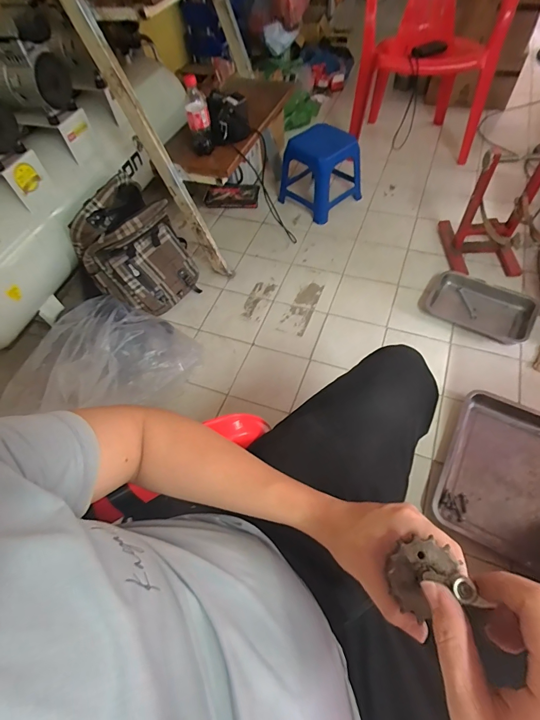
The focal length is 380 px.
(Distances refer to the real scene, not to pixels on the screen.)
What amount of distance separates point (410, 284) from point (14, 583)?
1324mm

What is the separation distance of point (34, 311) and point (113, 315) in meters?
0.208

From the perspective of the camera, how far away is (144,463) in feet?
1.221

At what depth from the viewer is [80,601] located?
202 mm

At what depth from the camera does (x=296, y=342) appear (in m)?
1.210

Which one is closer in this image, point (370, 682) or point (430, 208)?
point (370, 682)

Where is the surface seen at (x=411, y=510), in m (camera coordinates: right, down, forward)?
(0.119, 0.127, 0.316)

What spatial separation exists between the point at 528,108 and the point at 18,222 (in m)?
2.208

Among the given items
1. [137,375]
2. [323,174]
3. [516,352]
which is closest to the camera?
[137,375]

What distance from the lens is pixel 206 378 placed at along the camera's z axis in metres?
1.148

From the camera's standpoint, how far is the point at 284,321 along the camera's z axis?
1.262m

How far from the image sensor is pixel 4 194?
2.921ft

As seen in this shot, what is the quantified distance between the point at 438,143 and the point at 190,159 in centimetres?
125.1

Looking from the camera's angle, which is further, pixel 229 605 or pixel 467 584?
pixel 229 605

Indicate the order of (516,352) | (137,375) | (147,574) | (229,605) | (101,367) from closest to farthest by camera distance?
(147,574)
(229,605)
(101,367)
(137,375)
(516,352)

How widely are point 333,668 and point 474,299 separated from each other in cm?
119.8

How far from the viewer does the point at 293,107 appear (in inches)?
69.84

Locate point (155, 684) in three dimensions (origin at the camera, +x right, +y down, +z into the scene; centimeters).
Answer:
(-6.2, 17.5, 20.3)

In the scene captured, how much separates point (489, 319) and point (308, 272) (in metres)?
0.610

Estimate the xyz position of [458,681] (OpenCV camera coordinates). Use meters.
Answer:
(0.092, 0.157, 0.183)

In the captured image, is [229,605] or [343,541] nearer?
[229,605]

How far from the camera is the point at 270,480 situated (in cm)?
37.4

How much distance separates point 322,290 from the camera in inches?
51.94
